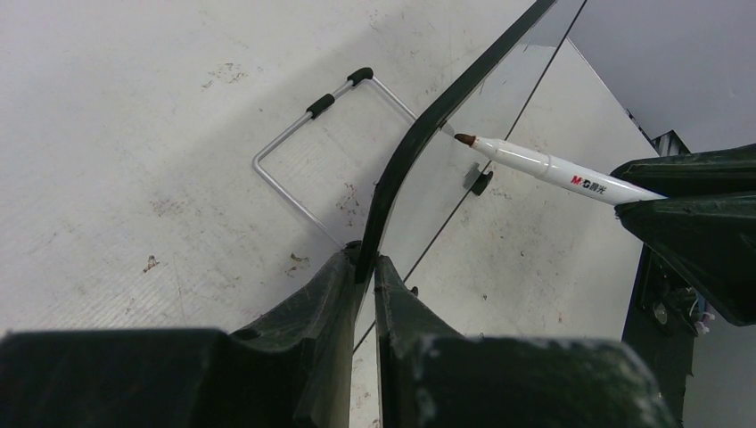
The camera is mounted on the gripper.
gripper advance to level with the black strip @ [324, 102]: 8.3 inches.
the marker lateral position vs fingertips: Right 2.7 inches.
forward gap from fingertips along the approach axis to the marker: 0.8 inches.
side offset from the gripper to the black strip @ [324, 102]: Left 1.7 inches.
